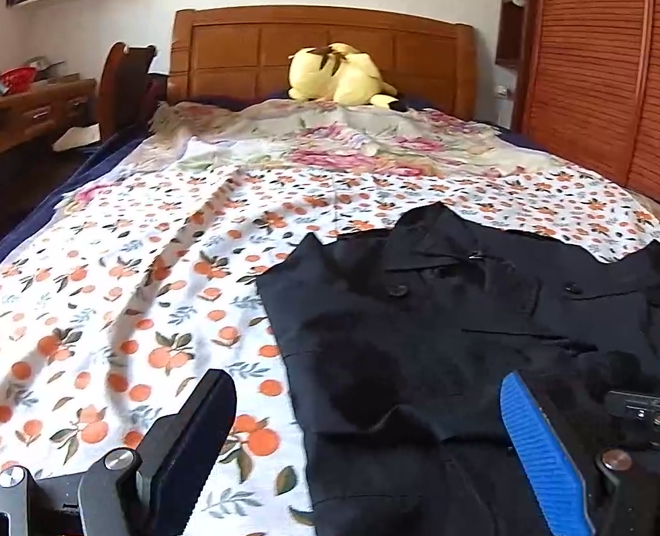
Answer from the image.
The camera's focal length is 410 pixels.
**Pixel x=104, y=21 is how far from the camera?**
1.524 m

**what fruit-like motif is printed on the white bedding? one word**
Oranges

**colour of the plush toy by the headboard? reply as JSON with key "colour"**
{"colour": "yellow"}

**Along the viewing direction, how far away is the wooden headboard near x=317, y=29?**
1.644 m

**Kindly provide the distance between the large black coat near x=432, y=357 and the wooden headboard near x=317, y=29.**
1.732 m

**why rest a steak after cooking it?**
Resting lets the juices settle back into the meat so fewer run out when you cut it.

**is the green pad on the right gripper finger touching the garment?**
The pad on the right gripper finger is blue, not green.

**Can you tell how far the large black coat near x=432, y=357 is from the camera?**
0.358 m

